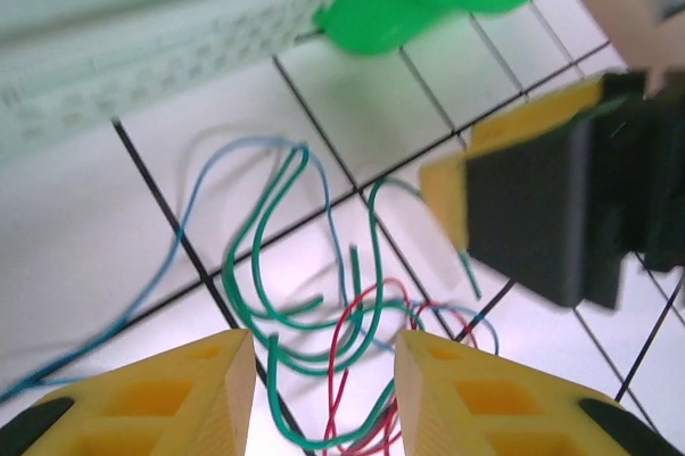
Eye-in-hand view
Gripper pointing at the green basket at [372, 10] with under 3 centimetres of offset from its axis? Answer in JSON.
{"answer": false}

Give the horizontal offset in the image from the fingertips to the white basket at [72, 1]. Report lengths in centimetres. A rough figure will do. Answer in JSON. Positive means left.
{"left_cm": 12}

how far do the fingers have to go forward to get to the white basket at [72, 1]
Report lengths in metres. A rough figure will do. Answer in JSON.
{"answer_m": 0.17}

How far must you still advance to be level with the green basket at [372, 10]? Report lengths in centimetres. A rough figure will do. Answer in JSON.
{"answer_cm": 19}

